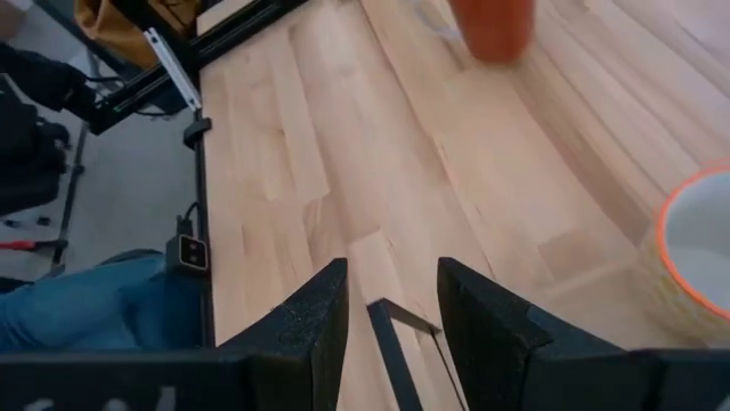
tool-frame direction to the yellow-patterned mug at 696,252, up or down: down
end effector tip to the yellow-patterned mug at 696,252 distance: 27.2 cm
